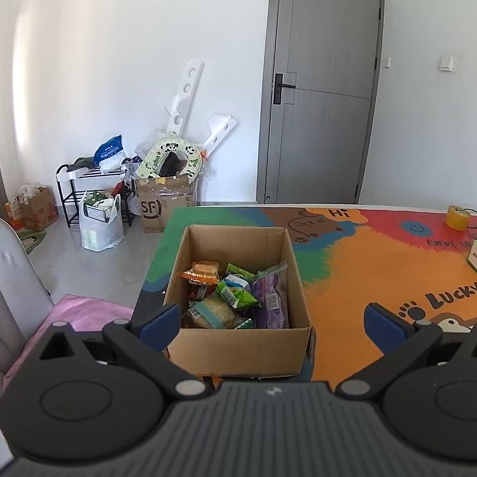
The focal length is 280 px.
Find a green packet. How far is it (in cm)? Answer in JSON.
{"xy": [239, 298], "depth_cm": 34.6}
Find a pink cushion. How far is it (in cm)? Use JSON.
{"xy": [86, 313], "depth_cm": 66.8}
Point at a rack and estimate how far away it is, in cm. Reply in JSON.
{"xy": [75, 196], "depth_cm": 189.4}
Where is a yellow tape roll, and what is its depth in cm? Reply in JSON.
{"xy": [457, 218], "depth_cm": 69.9}
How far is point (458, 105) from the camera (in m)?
1.04
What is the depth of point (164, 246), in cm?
53.8
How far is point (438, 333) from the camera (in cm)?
8.1
